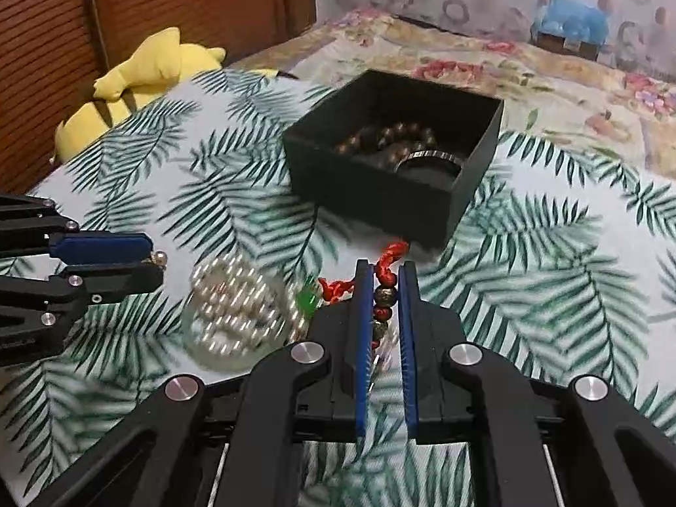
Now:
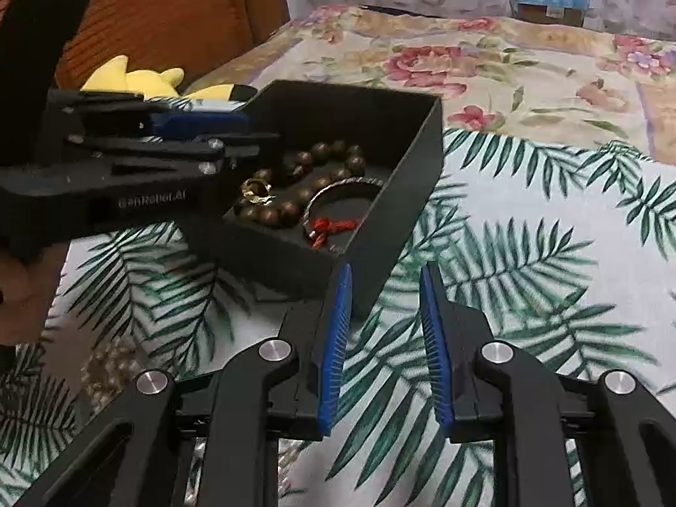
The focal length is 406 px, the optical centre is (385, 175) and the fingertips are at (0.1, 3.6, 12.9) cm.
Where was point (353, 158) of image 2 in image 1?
[427, 138]
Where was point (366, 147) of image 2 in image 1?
[438, 131]
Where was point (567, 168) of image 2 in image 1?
[585, 167]
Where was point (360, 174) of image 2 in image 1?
[433, 150]
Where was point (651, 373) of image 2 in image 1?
[642, 306]
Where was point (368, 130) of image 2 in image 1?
[440, 118]
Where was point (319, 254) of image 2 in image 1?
[432, 188]
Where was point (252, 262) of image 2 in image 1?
[362, 199]
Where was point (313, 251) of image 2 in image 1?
[426, 186]
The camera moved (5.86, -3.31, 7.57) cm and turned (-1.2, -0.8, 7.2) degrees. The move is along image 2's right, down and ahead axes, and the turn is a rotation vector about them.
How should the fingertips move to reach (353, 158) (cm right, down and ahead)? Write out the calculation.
Match in image 1: (427, 138)
Lens distortion: small
With the camera's turn undone = (427, 138) rotated by (1.2, 0.8, -7.2) degrees = (427, 124)
Disparity in x = 427 - 353 = 74 px
Pixels from centre = 427 - 385 = 42 px
Depth = (focal length · move right - pixels from centre · move ahead) / disparity = (406 · 5.86 - 42 · 7.57) / 74 = (2379.16 - 317.94) / 74 = 2061.22 / 74 = 27.9 cm
Right of the camera = (x - centre x) · depth / focal length = (353 - 385) · 27.9 / 406 = -2.2 cm
Down from the camera = (y - centre y) · depth / focal length = (158 - 175) · 27.9 / 406 = -1.2 cm
Offset = (right, down, depth) - fingertips = (-2.2, -1.2, 27.9) - (0.1, 3.6, 12.9) = (-2.3, -4.8, 15.0) cm
Between the fingers? no
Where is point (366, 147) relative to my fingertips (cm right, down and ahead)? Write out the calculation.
Match in image 1: (438, 131)
Lens distortion: small
With the camera's turn undone = (438, 131) rotated by (1.2, 0.8, -7.2) degrees = (437, 116)
Disparity in x = 437 - 366 = 71 px
Pixels from centre = 437 - 385 = 52 px
Depth = (focal length · move right - pixels from centre · move ahead) / disparity = (406 · 5.86 - 52 · 7.57) / 71 = (2379.16 - 393.64) / 71 = 1985.52 / 71 = 28.0 cm
Right of the camera = (x - centre x) · depth / focal length = (366 - 385) · 28.0 / 406 = -1.3 cm
Down from the camera = (y - centre y) · depth / focal length = (147 - 175) · 28.0 / 406 = -1.9 cm
Offset = (right, down, depth) - fingertips = (-1.3, -1.9, 28.0) - (0.1, 3.6, 12.9) = (-1.4, -5.5, 15.1) cm
Between the fingers? no
